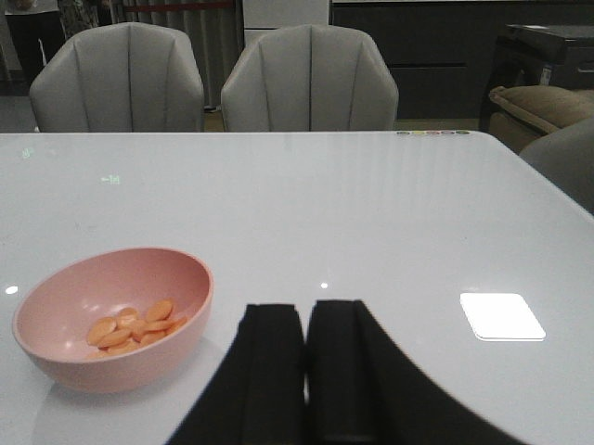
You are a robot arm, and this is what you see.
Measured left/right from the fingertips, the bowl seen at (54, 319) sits 17.5 centimetres left.
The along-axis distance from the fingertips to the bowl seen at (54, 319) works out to 18.1 centimetres.
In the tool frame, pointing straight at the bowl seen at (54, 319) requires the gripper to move down.
